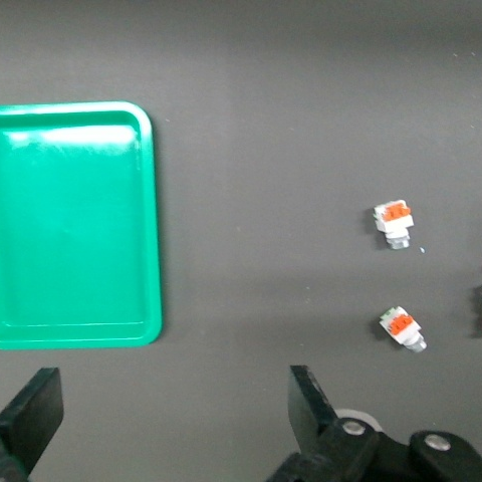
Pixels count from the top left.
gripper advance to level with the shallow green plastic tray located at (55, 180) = 0.386 m
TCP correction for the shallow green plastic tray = left by 0.192 m / up by 0.119 m
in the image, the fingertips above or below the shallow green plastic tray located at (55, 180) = below
